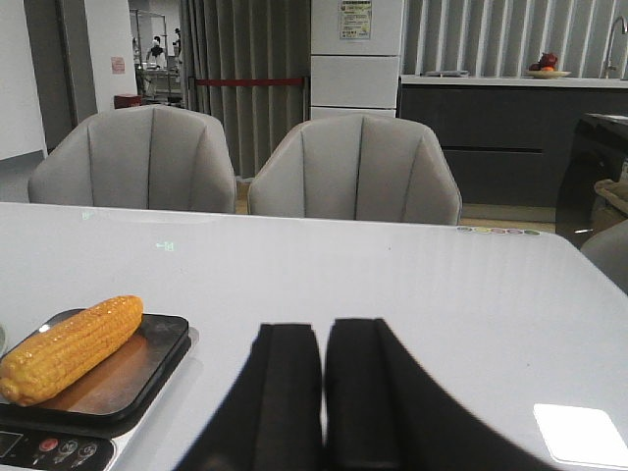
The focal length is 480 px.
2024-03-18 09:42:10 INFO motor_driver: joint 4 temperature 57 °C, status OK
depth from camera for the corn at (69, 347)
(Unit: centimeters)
Roughly 36.4 centimeters

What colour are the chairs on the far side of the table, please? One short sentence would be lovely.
The chairs are grey.

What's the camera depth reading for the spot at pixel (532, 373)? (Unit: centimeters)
Roughly 46.1 centimeters

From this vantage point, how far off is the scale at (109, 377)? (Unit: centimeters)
Roughly 38.4 centimeters

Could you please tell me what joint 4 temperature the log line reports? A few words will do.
57 °C

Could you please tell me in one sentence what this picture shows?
The picture shows a white table with what looks like an ear of corn on a dark tray, dark gripper fingers in the foreground, and padded chairs behind the table.

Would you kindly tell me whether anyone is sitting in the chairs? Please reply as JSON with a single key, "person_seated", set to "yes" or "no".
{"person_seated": "no"}

